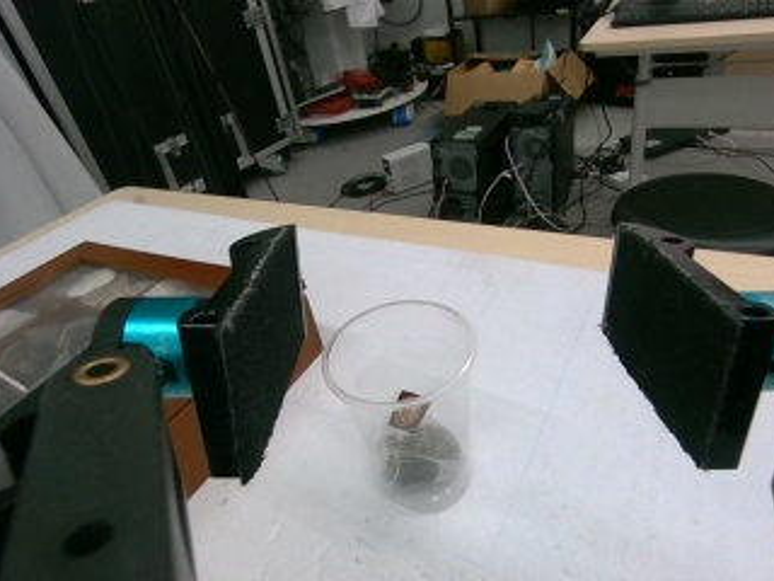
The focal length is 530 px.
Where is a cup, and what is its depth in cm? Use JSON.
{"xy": [397, 359], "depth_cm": 27.5}
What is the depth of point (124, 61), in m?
1.807
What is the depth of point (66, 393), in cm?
6.5
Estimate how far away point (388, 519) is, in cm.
27.1
